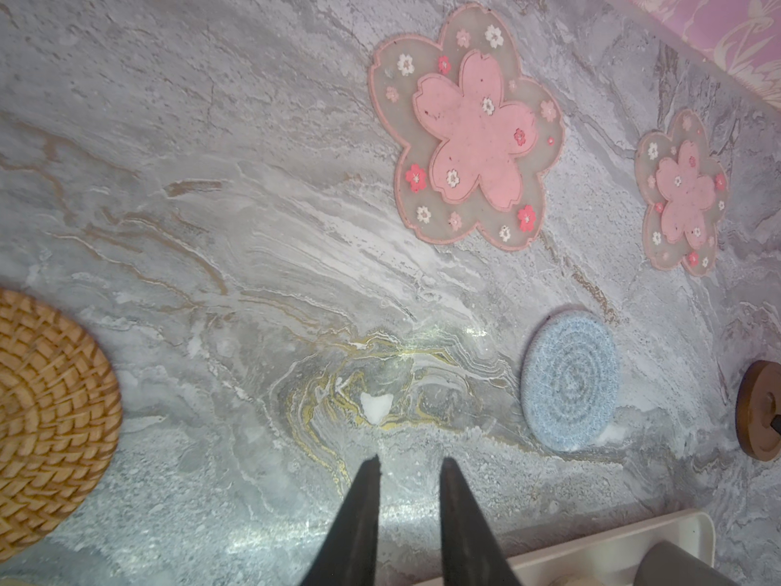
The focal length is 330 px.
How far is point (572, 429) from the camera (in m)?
0.260
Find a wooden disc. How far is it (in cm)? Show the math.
Pixel: (763, 399)
Opposite edges: (753, 457), (772, 362)
Span in pixels = √((772 - 753)² + (457 - 362)²) = 97 px
Physical span ≈ 10.5 cm
Depth = focal length · physical span / span in pixels = 330 · 10.5 / 97 = 35.7 cm
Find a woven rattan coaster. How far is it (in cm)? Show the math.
Pixel: (31, 383)
Opposite edges: (33, 299), (33, 543)
Span in pixels = 543 - 299 = 244 px
Physical span ≈ 9.3 cm
Depth = focal length · physical span / span in pixels = 330 · 9.3 / 244 = 12.6 cm
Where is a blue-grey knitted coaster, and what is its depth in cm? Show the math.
Pixel: (571, 361)
Opposite edges: (570, 310), (570, 450)
Span in pixels = 450 - 310 = 140 px
Physical span ≈ 10.4 cm
Depth = focal length · physical span / span in pixels = 330 · 10.4 / 140 = 24.5 cm
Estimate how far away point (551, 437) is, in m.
0.251
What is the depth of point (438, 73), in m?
0.211
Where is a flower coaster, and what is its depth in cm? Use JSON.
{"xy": [474, 120], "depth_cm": 22.3}
